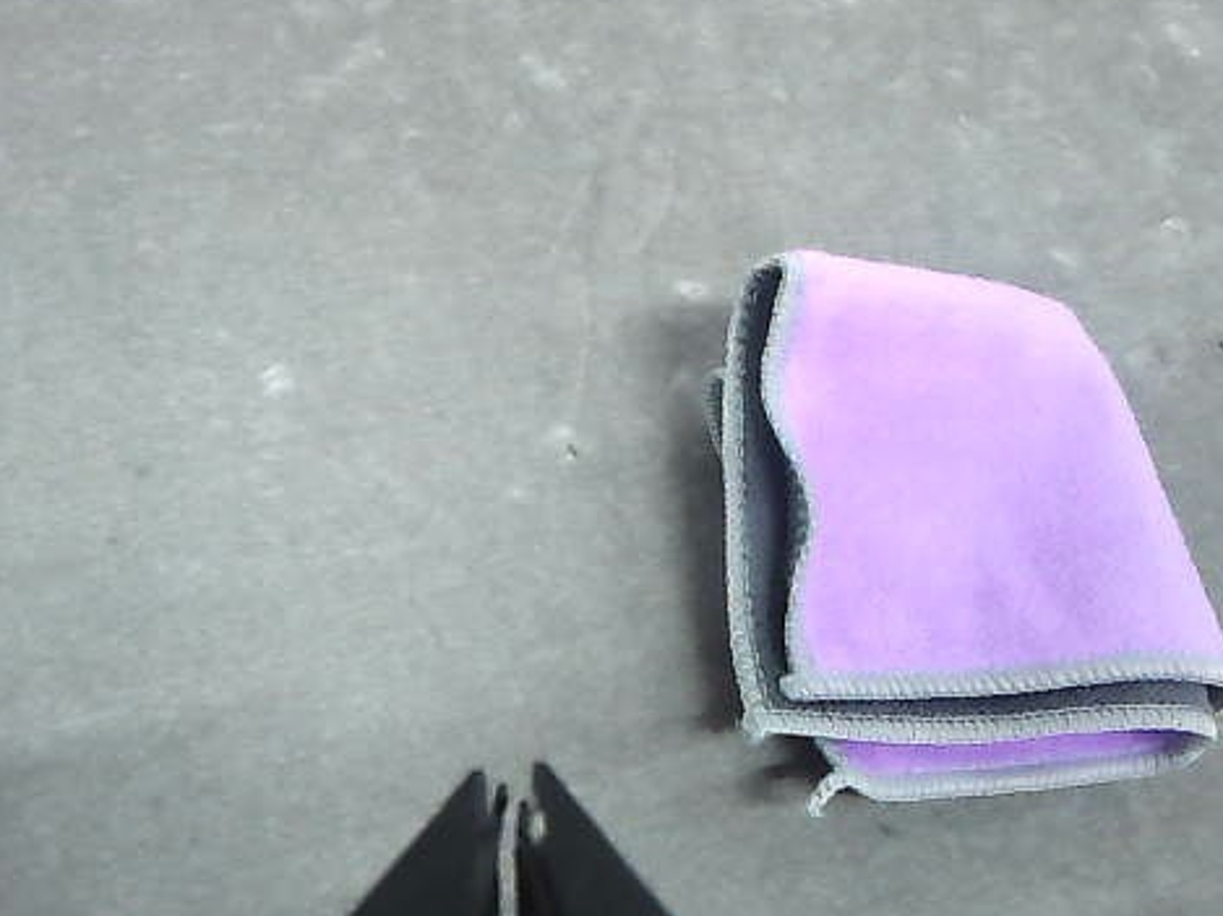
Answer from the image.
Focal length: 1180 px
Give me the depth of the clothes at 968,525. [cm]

The depth is 29.6 cm.

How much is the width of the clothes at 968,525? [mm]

It's about 113 mm across.

